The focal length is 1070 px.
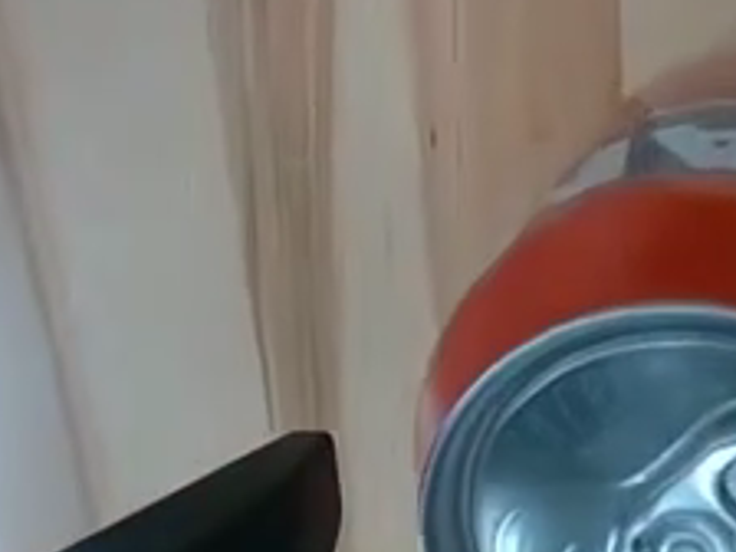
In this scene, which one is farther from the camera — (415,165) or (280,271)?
(280,271)

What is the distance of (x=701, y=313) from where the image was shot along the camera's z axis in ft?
0.296

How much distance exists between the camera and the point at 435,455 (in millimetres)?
105

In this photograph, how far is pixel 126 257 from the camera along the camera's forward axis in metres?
0.261

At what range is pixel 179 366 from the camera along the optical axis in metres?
0.266

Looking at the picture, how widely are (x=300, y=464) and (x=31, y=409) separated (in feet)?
0.661

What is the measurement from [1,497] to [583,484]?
0.234 meters

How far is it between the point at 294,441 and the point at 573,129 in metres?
0.122

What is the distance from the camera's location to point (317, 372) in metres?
0.253

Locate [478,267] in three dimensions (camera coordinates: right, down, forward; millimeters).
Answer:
(24, -2, 229)

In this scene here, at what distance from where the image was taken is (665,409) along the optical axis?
9.3 cm

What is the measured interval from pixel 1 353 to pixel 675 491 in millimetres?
221

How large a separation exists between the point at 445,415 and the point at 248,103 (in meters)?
0.144

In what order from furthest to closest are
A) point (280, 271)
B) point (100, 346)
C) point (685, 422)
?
point (100, 346) → point (280, 271) → point (685, 422)

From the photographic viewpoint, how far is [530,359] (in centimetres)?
9.8

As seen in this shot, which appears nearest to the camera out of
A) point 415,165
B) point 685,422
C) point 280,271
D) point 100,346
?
point 685,422

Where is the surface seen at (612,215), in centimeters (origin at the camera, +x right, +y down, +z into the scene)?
(2.5, -0.6, 10.5)

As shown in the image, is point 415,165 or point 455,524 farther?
point 415,165

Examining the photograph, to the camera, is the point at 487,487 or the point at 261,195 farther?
the point at 261,195

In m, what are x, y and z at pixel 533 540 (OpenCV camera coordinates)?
(0.016, 0.026, 0.104)

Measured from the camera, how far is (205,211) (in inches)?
9.81

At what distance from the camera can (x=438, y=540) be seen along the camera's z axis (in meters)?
0.108

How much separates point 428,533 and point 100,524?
202 millimetres
